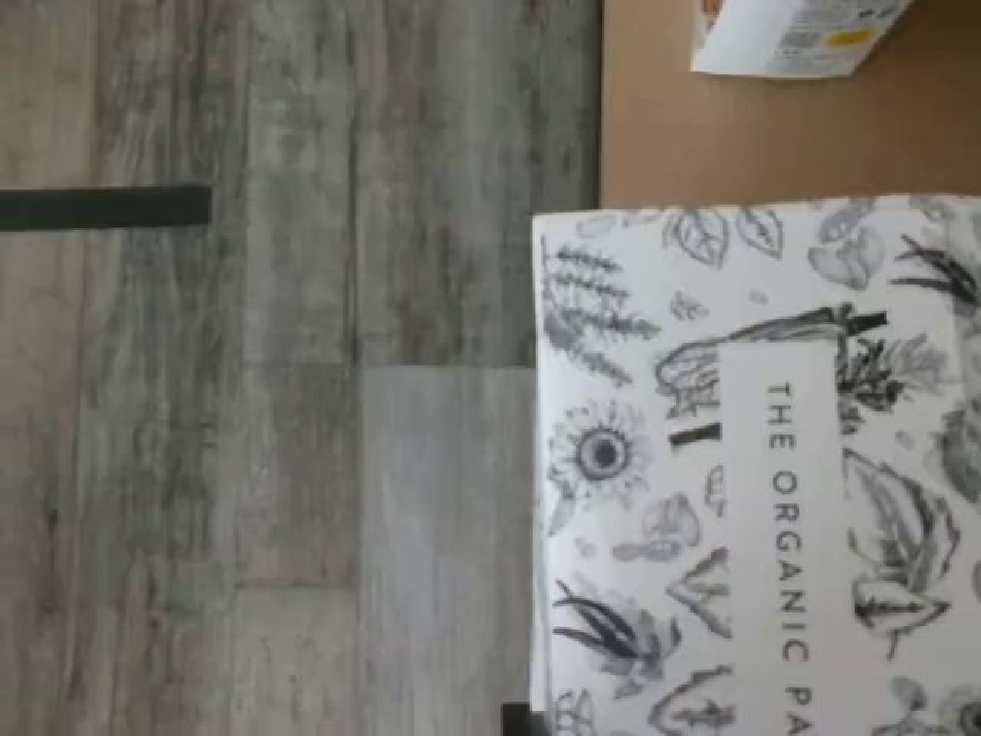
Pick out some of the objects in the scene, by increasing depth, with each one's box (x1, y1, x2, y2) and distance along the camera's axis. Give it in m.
1. white food package: [693, 0, 912, 78], 0.303 m
2. brown cardboard box: [602, 0, 981, 207], 0.335 m
3. dark green strip: [0, 186, 212, 232], 0.417 m

